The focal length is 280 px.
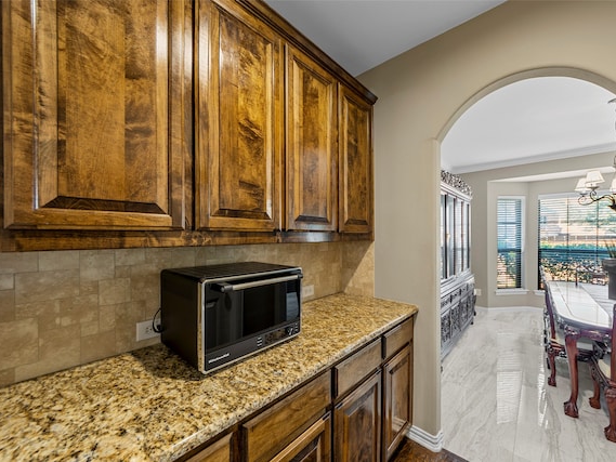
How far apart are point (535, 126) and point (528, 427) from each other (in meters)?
3.21

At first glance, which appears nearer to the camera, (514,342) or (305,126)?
(305,126)

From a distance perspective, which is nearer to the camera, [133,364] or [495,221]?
[133,364]

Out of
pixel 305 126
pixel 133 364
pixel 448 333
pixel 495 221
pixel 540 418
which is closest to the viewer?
pixel 133 364

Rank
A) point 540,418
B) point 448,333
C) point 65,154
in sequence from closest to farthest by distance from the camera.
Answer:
point 65,154, point 540,418, point 448,333

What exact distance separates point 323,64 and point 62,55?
1.27 m

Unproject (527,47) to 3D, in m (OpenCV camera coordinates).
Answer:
(1.19, -0.99, 1.42)

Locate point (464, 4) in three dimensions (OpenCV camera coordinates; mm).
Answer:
(900, -1290, 1523)

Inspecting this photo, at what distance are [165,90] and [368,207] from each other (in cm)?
150

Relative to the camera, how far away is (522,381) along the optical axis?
272 cm

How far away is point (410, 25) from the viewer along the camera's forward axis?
1.69 metres

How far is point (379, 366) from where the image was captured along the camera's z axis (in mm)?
1552

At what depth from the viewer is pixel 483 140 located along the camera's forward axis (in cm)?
372

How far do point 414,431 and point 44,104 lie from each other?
2546 millimetres

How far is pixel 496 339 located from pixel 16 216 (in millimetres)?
4821

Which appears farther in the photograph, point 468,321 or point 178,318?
point 468,321

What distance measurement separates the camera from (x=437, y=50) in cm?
178

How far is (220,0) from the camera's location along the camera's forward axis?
1166 mm

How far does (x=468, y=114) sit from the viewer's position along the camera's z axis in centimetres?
295

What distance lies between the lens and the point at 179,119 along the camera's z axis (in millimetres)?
1046

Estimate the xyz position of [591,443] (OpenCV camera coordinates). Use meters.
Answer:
(2.08, 1.55, 1.90)

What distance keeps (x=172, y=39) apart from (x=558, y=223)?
646 centimetres

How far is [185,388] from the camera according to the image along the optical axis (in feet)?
3.19
